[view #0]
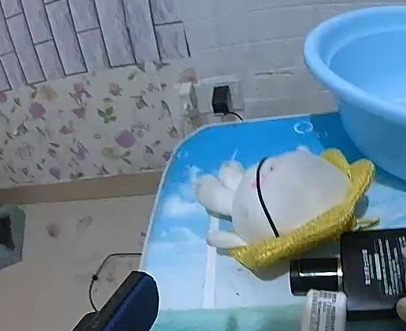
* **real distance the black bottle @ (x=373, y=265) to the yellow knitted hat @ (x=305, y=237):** 1.9 inches
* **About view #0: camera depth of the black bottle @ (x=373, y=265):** 7.4 inches
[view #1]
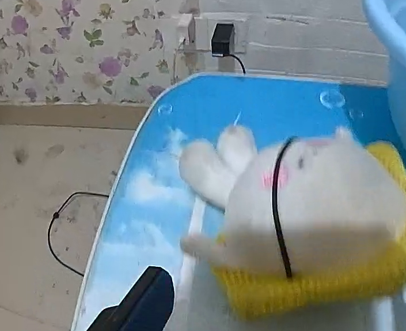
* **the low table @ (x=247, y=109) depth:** 10.1 inches
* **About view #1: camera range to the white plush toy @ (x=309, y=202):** 4.9 inches
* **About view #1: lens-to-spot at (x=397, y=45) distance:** 5.2 inches
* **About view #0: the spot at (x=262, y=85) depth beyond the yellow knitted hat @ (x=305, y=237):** 25.8 inches
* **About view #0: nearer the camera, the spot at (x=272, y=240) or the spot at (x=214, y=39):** the spot at (x=272, y=240)
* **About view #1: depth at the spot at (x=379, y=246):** 4.4 inches
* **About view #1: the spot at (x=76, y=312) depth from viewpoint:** 6.7 inches
